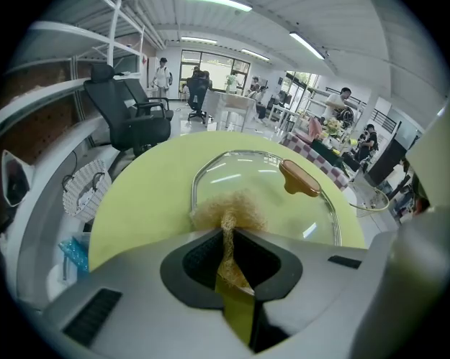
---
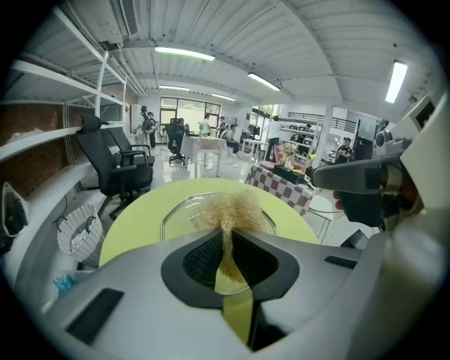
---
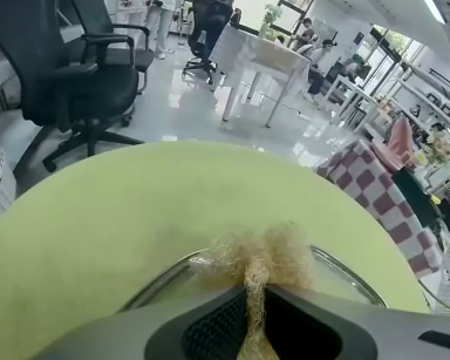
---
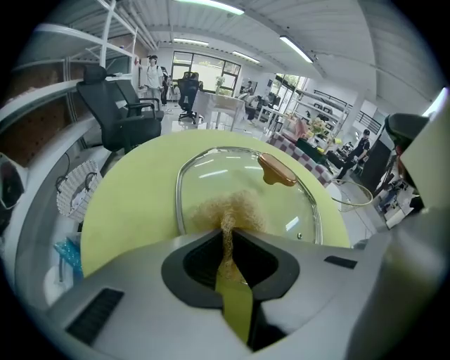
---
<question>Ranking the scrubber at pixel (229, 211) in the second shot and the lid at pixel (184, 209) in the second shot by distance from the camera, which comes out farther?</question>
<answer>The lid.</answer>
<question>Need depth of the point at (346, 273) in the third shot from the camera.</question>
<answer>14.4 cm.</answer>
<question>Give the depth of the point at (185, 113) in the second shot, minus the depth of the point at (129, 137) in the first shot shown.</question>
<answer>407.6 cm.</answer>
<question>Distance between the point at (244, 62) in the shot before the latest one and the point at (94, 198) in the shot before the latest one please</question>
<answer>149.6 cm.</answer>
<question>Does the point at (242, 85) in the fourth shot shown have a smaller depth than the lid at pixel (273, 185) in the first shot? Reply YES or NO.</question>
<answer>NO.</answer>
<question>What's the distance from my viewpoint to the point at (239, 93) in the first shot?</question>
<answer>447.0 cm.</answer>
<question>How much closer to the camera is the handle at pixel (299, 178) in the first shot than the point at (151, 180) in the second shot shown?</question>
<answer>89.8 cm.</answer>
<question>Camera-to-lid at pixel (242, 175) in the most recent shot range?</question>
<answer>23.0 cm.</answer>
